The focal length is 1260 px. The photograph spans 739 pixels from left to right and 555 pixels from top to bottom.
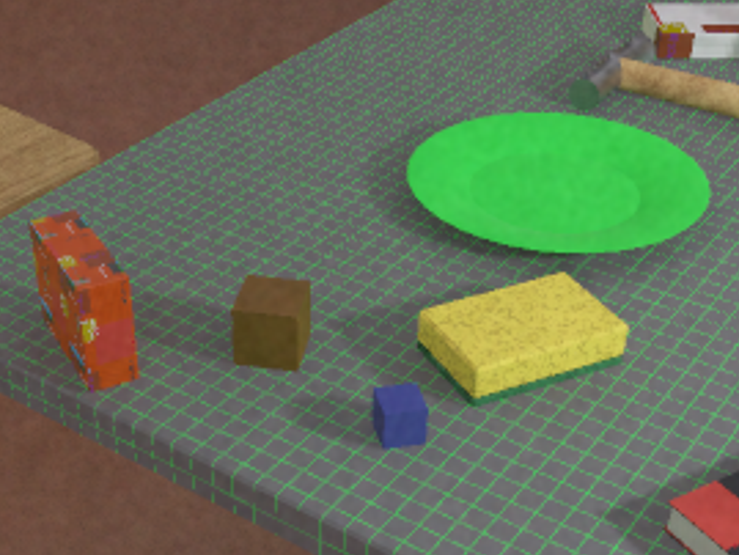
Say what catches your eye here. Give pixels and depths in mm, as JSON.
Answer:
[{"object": "cube", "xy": [399, 416], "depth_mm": 665}, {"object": "plate", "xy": [559, 182], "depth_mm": 926}]

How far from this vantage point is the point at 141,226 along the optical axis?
86.9cm

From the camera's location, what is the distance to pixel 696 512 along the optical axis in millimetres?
615

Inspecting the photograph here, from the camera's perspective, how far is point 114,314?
690 millimetres

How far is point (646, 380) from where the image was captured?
0.73 metres

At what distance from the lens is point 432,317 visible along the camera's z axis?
73.4 centimetres
